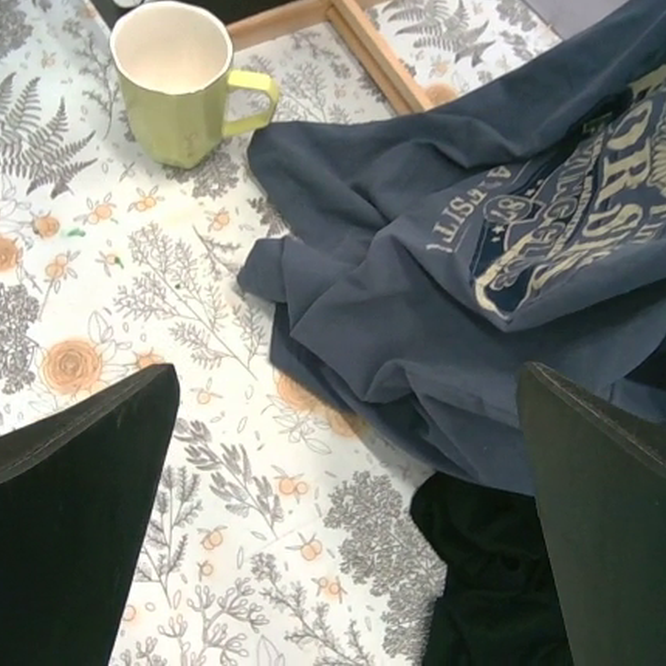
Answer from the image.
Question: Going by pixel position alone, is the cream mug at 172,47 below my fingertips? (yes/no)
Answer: No

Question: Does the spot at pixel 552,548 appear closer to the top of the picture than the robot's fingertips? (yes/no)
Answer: No

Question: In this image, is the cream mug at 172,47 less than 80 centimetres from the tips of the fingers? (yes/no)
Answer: Yes

